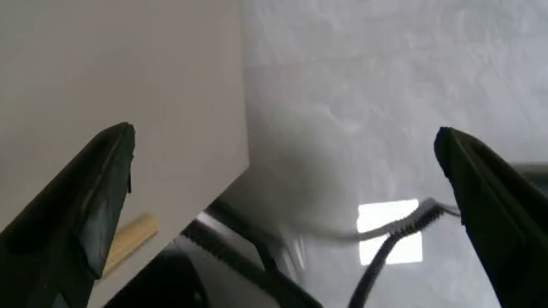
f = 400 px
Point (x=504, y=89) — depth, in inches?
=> 27.3 in
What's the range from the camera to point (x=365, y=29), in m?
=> 0.703 m
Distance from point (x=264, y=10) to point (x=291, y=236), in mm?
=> 421 mm
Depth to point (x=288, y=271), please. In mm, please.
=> 773 mm
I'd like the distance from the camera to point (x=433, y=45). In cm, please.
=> 69.6 cm
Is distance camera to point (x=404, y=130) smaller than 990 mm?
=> Yes
